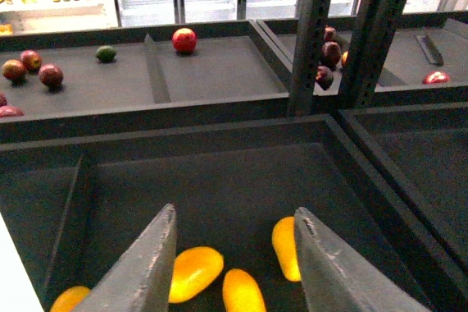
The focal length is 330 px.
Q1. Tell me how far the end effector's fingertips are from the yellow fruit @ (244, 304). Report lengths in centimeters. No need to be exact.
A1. 43

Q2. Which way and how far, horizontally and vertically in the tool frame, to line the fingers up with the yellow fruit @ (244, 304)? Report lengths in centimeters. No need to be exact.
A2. right by 5 / down by 36

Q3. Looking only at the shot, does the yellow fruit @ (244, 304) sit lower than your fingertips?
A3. yes

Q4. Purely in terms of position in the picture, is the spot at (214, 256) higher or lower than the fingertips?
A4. lower

